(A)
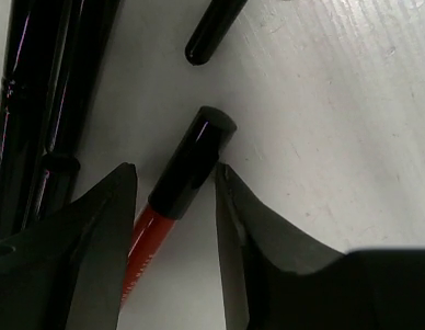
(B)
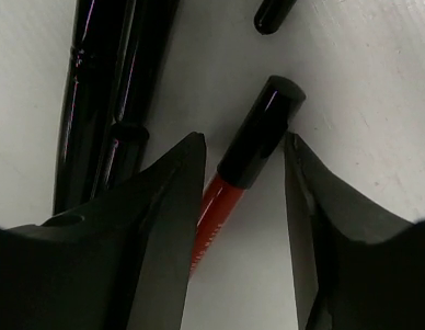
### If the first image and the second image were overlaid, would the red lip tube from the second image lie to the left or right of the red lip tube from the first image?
right

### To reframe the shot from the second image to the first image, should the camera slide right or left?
right

